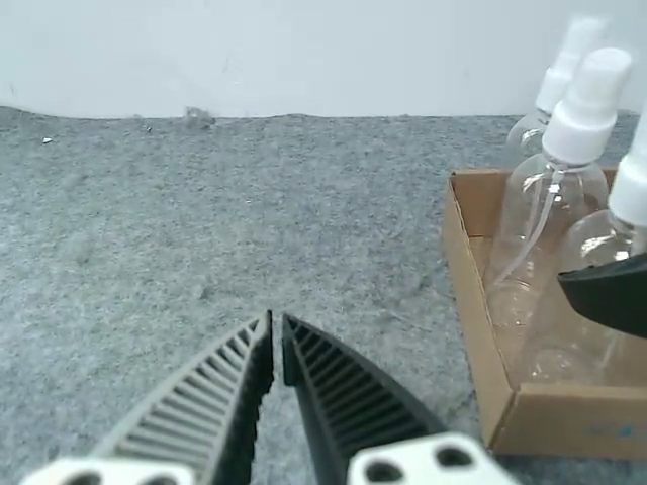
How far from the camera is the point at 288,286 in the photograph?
0.821 ft

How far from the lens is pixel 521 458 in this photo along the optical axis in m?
0.18

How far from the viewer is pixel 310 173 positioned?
12.26 inches

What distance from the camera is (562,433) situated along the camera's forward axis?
0.569 feet

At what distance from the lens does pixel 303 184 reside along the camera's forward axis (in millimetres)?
304

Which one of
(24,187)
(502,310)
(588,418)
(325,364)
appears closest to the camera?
(325,364)

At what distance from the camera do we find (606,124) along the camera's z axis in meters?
0.18

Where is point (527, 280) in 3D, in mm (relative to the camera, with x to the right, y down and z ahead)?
(103, 16, 232)

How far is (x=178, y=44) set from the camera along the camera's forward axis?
44.7 centimetres

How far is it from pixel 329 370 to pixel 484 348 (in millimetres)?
111

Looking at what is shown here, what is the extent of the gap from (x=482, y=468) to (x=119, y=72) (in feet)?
1.53

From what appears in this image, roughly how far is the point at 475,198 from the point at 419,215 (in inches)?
1.32

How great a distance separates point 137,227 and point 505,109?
1.048ft

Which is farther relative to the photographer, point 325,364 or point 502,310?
point 502,310

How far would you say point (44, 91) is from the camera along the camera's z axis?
1.374 feet

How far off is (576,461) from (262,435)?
128 millimetres

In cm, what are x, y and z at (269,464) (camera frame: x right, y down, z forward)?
(-2.2, 9.0, 19.1)

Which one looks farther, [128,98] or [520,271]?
[128,98]

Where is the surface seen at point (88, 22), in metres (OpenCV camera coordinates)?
(-0.221, -0.212, 0.430)

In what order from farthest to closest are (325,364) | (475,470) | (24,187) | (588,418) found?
(24,187) → (588,418) → (325,364) → (475,470)

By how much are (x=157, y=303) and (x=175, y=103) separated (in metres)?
0.21

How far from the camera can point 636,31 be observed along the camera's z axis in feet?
1.29

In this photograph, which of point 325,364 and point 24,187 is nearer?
point 325,364
